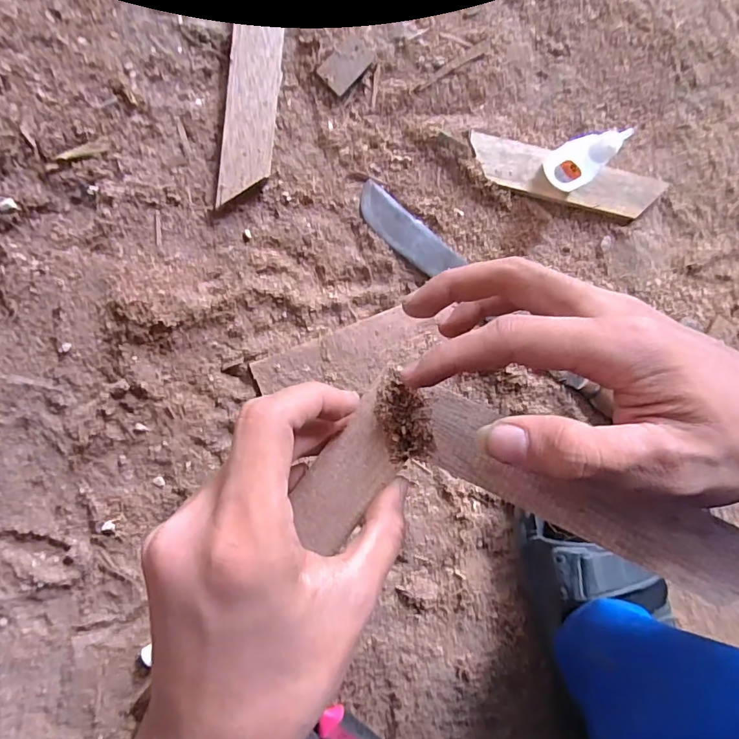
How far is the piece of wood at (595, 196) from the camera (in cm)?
40.1
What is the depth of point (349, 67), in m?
0.357
